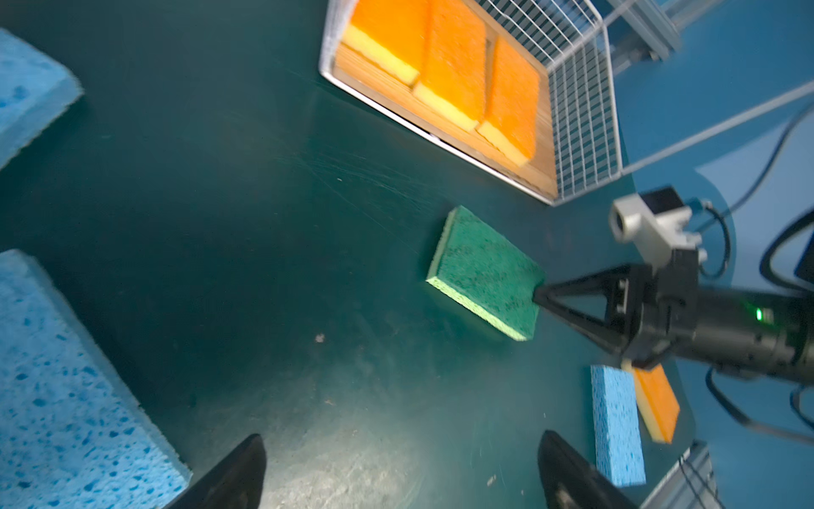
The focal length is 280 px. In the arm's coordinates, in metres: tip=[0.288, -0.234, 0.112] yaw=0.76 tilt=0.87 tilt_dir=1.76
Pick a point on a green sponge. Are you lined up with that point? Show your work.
Green sponge: at (481, 271)
Where the gripper would land if lowered straight down: (316, 387)
Error right in the image ≈ 0.131 m
Error up in the image ≈ 0.080 m
Image right, in the arm's axes = (cos(yaw), sin(yaw)) = (cos(0.76), sin(0.76)) = (0.725, 0.689)
Image up, in the arm's axes = (-sin(yaw), cos(yaw)) = (-0.689, 0.725)
Move = error right × image right + error up × image up = 0.131 × (0.725, 0.689) + 0.080 × (-0.689, 0.725) = (0.040, 0.148) m
New position = tip + move = (0.288, -0.234) + (0.040, 0.148) = (0.328, -0.086) m
Length of the move = √(0.040² + 0.148²) = 0.153 m
Lined up (within 0.02 m)? 0.153 ≥ 0.02, so no
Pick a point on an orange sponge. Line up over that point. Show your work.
Orange sponge: at (450, 87)
Where the gripper would land if lowered straight down: (316, 387)
Error right in the image ≈ 0.089 m
Error up in the image ≈ 0.222 m
Image right, in the arm's axes = (cos(yaw), sin(yaw)) = (cos(0.76), sin(0.76)) = (0.725, 0.689)
Image up, in the arm's axes = (-sin(yaw), cos(yaw)) = (-0.689, 0.725)
Move = error right × image right + error up × image up = 0.089 × (0.725, 0.689) + 0.222 × (-0.689, 0.725) = (-0.088, 0.222) m
New position = tip + move = (0.288, -0.234) + (-0.088, 0.222) = (0.200, -0.012) m
Length of the move = √((-0.088)² + 0.222²) = 0.239 m
Already lined up (within 0.02 m)? 0.239 ≥ 0.02, so no
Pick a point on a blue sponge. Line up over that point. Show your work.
Blue sponge: at (620, 460)
Where the gripper would land if lowered straight down: (316, 387)
Error right in the image ≈ 0.341 m
Error up in the image ≈ -0.100 m
Image right, in the arm's axes = (cos(yaw), sin(yaw)) = (cos(0.76), sin(0.76)) = (0.725, 0.689)
Image up, in the arm's axes = (-sin(yaw), cos(yaw)) = (-0.689, 0.725)
Move = error right × image right + error up × image up = 0.341 × (0.725, 0.689) + (-0.100) × (-0.689, 0.725) = (0.316, 0.162) m
New position = tip + move = (0.288, -0.234) + (0.316, 0.162) = (0.604, -0.072) m
Length of the move = √(0.316² + 0.162²) = 0.355 m
Already lined up (within 0.02 m)? 0.355 ≥ 0.02, so no
